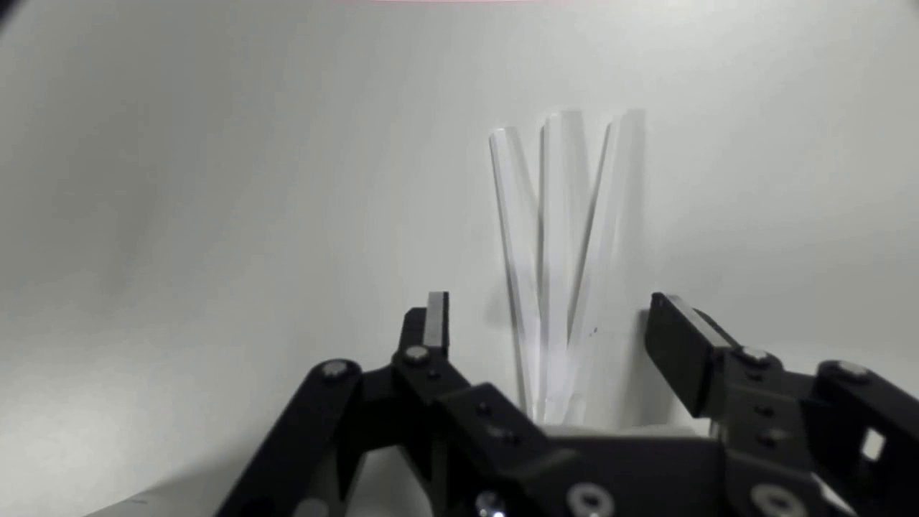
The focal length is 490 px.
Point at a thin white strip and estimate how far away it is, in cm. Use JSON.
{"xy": [512, 177], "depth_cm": 17.7}
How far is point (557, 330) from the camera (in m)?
0.172
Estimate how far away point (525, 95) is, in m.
0.177
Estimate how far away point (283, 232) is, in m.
0.192
